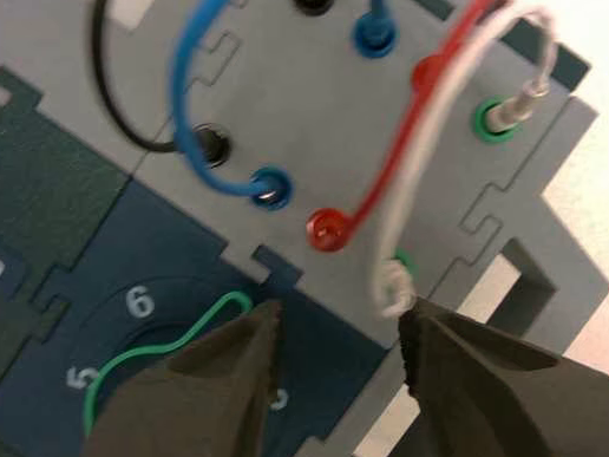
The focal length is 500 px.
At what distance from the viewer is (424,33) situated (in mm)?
153

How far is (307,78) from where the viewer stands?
0.155 meters

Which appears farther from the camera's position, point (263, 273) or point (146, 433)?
point (263, 273)

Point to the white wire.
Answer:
(421,144)

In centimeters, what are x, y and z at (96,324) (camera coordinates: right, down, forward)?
(-6.7, 3.1, 16.2)

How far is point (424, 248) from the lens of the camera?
158 millimetres

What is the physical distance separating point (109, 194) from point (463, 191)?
11.2 cm

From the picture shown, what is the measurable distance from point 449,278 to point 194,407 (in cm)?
10.4

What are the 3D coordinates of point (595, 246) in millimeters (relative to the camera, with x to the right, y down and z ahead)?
(143, 9, 244)

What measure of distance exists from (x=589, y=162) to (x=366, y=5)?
153 mm

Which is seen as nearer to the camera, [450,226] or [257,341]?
[257,341]

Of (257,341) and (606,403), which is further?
(257,341)

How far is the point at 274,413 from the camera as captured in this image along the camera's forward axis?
0.536 feet

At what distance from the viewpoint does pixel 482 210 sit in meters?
0.157

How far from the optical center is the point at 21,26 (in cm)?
15.6

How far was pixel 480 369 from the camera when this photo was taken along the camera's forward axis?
8.8cm

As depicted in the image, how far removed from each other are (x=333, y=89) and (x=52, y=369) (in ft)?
0.420

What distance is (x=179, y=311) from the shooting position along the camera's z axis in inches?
6.34
